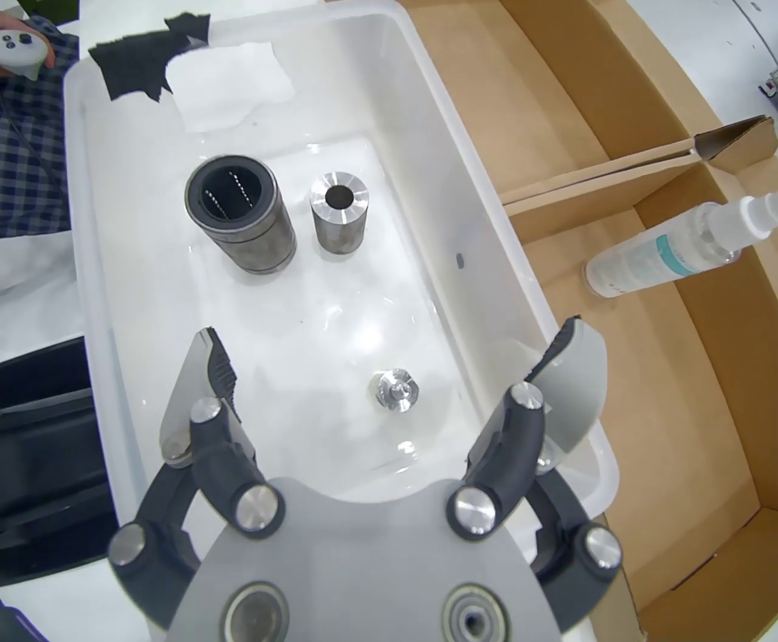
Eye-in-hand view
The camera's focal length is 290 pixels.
To fit around the small hex fitting at [397, 390], the fingers should spread 1.2 in.
Between the small hex fitting at [397, 390] and the cardboard box at [670, 377], the one that lies farther from the camera is the cardboard box.
